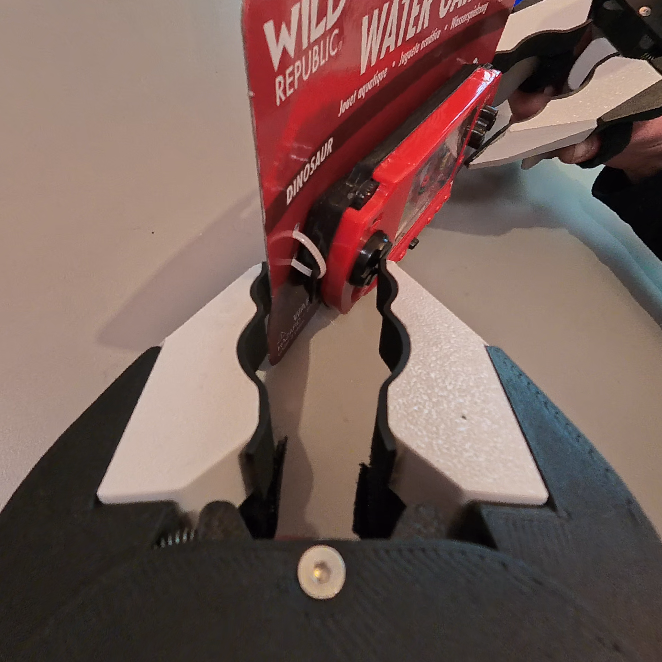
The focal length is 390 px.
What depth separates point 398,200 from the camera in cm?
13.9

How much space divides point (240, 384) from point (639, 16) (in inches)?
11.02

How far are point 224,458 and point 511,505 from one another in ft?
0.156

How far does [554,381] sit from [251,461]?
25.7 cm

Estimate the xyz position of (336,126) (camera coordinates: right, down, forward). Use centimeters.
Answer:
(0.2, -6.3, 11.4)

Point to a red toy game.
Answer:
[406, 193]

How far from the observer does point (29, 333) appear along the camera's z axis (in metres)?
0.144

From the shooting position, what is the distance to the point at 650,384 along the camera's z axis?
318 millimetres

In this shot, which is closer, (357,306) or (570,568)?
(570,568)

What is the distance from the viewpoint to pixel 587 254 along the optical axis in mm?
329

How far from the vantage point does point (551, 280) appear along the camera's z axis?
0.297m

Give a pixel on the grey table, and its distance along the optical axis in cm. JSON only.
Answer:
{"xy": [38, 169], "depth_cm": 15.8}

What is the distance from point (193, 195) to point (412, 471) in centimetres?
17.0

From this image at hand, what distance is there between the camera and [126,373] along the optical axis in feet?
0.278

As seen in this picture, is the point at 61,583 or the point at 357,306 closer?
the point at 61,583

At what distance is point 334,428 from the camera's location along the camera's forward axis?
0.189 m

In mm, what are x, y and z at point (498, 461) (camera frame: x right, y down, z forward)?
(29, 22, 69)

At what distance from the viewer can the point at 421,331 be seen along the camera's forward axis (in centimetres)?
9.8
